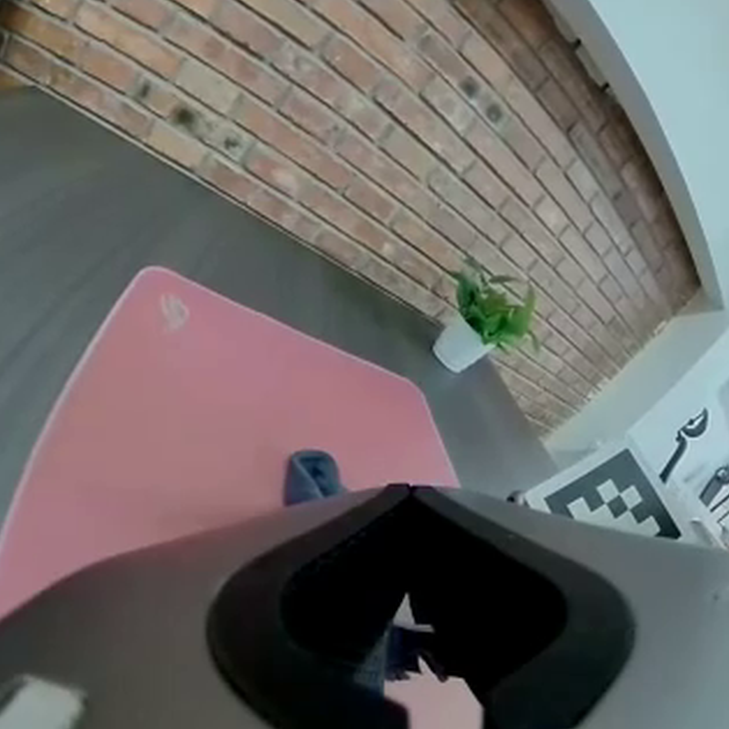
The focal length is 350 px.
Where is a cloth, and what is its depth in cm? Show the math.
Location: (311, 475)
Edges: (283, 481), (340, 468)
Apparent size = √((340 − 283)² + (481 − 468)²) = 58 px
Actual size ≈ 4.5 cm
Distance from the camera = focal length × actual size ÷ apparent size = 350 × 4.5 ÷ 58 = 27.2 cm
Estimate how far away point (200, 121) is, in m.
0.507
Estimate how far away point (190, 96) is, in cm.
47.9
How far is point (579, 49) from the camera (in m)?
0.570
